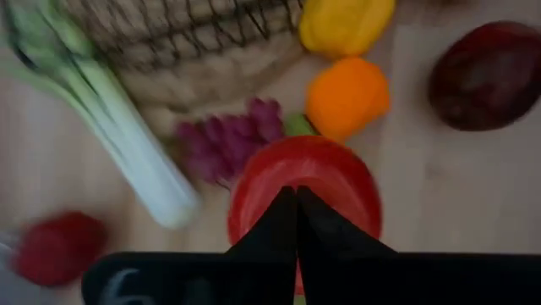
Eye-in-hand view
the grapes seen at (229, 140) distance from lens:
25.1 cm
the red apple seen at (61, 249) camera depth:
27.1 cm
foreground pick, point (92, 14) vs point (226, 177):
point (226, 177)
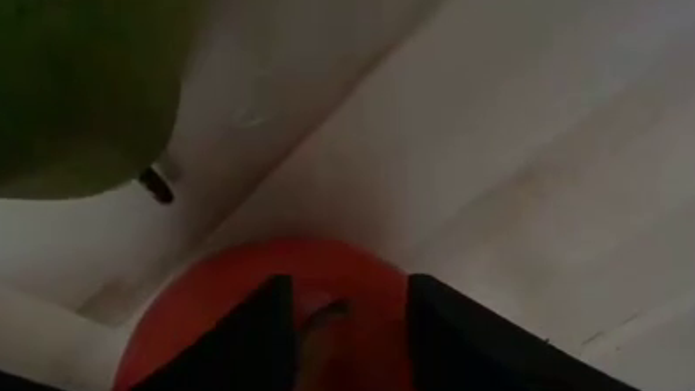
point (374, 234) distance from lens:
15.6 cm
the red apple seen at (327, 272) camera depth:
12.9 cm
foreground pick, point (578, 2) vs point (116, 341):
point (578, 2)
